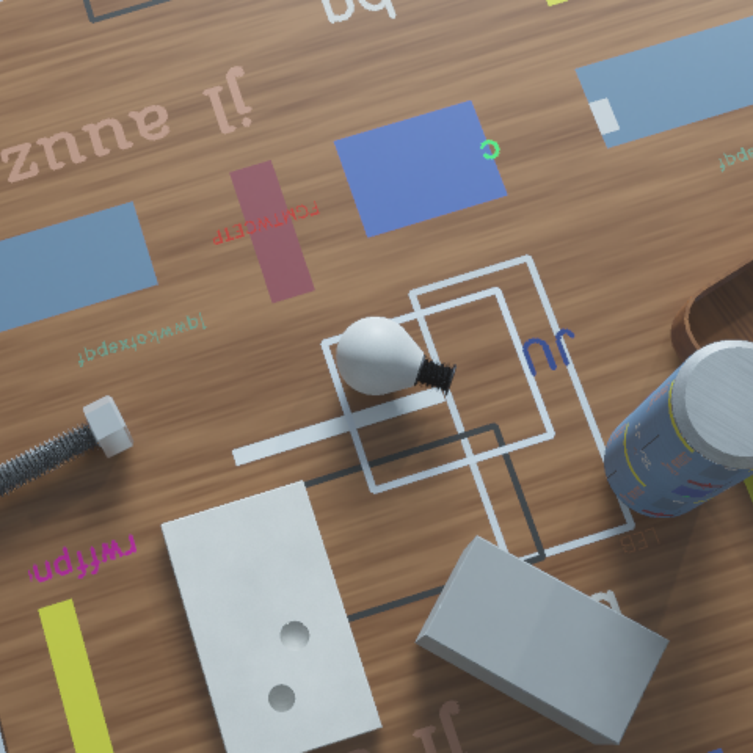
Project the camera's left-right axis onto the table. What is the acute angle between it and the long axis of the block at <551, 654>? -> 28°.
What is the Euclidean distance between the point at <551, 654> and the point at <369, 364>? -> 6.2 inches.
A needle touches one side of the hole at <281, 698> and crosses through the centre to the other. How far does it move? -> 0.5 inches.
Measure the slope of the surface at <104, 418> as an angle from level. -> 1°.
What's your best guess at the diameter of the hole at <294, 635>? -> 0.6 inches.
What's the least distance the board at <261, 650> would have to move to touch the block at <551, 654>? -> 1.1 inches.
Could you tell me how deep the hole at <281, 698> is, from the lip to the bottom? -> 0.3 inches.
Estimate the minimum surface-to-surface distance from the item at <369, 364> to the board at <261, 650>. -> 2.0 inches.
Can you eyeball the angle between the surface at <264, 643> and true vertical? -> 90°.
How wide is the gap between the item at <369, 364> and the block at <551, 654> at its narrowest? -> 2.9 inches.
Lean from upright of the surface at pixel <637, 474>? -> 0°.
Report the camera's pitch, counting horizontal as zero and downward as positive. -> 75°.
